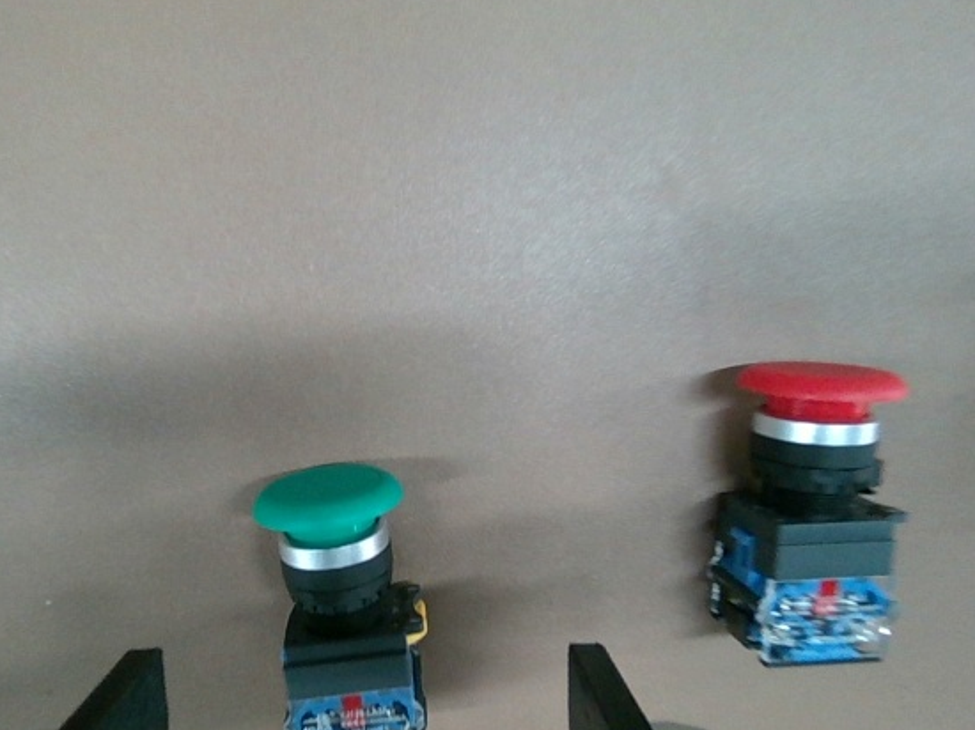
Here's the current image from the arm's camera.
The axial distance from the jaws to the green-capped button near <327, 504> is 1.0 cm.
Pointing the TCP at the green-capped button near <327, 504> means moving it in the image up.
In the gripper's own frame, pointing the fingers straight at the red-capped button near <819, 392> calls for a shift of 11.0 cm right and 6.3 cm up.
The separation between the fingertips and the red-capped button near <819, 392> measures 12.7 cm.
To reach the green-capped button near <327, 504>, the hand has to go left.
